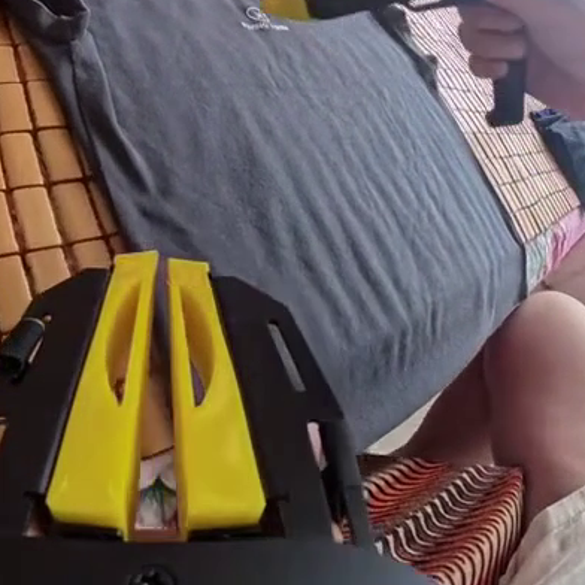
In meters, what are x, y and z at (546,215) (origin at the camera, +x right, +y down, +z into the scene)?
(0.432, -0.114, 0.650)

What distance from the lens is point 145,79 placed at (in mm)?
275

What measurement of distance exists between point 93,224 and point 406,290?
25.1cm

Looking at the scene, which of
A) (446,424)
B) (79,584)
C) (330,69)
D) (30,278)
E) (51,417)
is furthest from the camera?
(446,424)

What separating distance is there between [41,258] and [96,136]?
93mm

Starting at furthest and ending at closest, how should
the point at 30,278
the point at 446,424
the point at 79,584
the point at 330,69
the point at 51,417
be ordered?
the point at 446,424 → the point at 330,69 → the point at 30,278 → the point at 51,417 → the point at 79,584

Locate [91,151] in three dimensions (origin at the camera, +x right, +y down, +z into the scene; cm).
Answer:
(-12.3, -8.9, 23.1)

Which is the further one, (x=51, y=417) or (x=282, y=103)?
(x=282, y=103)

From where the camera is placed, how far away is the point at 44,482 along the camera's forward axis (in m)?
0.057

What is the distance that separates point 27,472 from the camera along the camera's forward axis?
0.057 m

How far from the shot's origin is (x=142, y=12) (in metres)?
0.302

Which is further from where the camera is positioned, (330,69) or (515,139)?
(515,139)

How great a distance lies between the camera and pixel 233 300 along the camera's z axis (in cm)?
10.4

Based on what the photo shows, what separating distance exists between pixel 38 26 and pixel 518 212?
0.619m

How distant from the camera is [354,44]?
47.6cm

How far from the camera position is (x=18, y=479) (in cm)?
5.6

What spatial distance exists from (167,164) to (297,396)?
22.1 cm

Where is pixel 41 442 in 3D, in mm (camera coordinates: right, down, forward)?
(-42, 28, 62)

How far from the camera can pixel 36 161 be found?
20.9cm

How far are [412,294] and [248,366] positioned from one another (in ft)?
0.953

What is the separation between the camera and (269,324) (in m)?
0.104

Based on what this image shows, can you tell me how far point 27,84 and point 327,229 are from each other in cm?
24.3

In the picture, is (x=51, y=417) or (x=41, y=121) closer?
(x=51, y=417)
